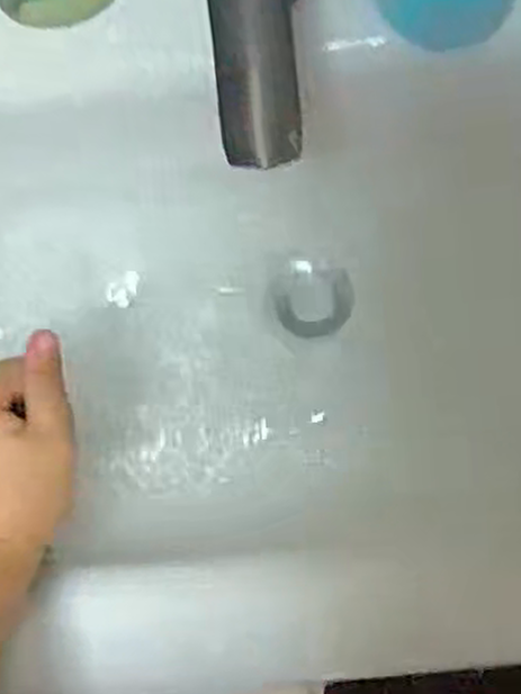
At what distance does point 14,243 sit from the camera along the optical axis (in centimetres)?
63.5

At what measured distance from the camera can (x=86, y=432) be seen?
24.84 inches

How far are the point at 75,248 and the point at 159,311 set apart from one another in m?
0.067

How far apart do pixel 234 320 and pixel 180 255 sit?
5.5 cm

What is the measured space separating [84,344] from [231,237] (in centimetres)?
12.4

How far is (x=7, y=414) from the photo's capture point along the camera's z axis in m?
0.439

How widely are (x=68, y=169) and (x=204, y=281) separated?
4.34 inches

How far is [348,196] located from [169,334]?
0.156 m

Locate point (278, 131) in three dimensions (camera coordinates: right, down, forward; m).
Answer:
(0.010, -0.095, 0.425)

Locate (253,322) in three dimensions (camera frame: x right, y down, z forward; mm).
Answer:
(-3, -15, 633)

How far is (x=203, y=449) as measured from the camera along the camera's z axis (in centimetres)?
62.1

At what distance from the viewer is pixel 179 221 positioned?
63.0cm

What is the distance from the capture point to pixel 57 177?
63.1 cm

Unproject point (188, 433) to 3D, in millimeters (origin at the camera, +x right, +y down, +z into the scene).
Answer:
(-49, 63, 624)

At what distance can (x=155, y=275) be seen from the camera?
63.6 cm

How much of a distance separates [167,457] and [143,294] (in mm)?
113

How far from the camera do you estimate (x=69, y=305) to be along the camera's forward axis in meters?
0.638

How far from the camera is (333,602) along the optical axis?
0.619 m
